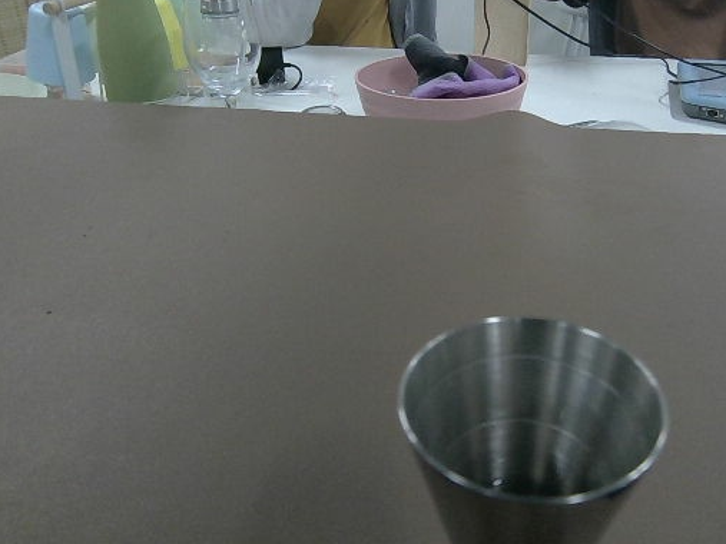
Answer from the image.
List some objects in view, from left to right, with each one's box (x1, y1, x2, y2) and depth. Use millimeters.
- metal cup: [398, 318, 667, 544], 144 mm
- purple cloth: [410, 59, 520, 99], 738 mm

